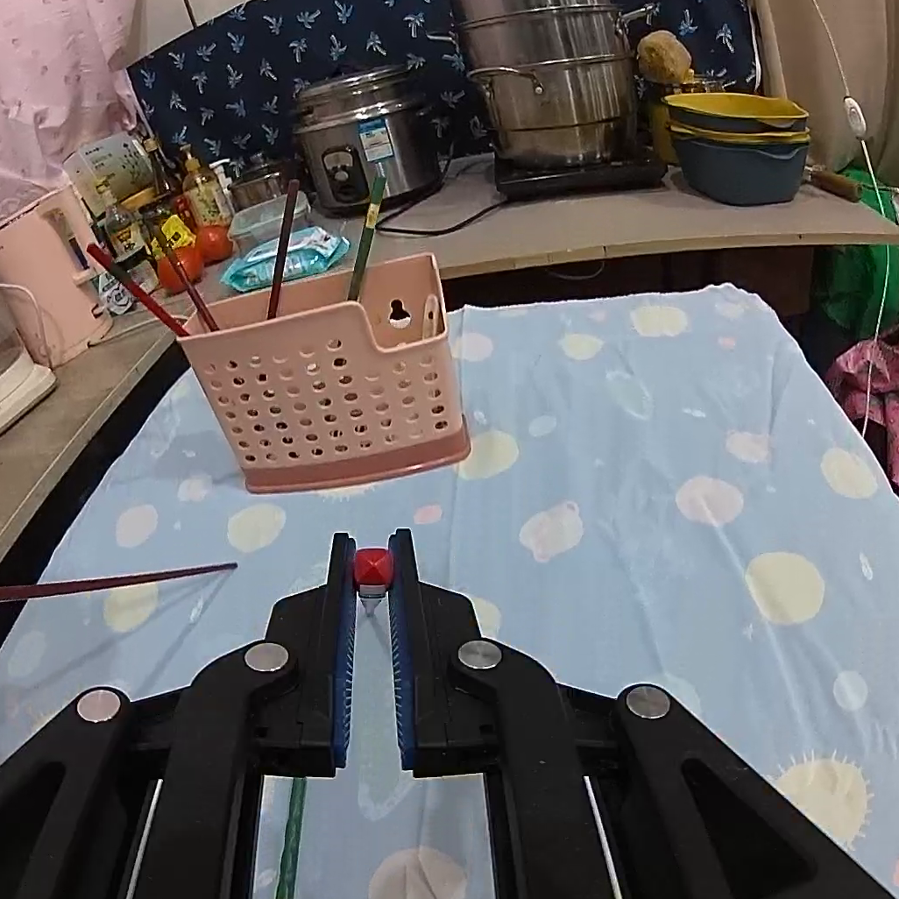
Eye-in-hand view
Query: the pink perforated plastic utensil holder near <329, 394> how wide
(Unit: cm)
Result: My estimate is 17.7 cm.
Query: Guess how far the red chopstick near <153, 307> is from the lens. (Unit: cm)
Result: Around 34.3 cm.
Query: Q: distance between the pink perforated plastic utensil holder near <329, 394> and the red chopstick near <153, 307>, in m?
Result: Close to 0.136 m.
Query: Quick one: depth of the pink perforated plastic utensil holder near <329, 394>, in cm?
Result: It's roughly 37.5 cm from the lens.
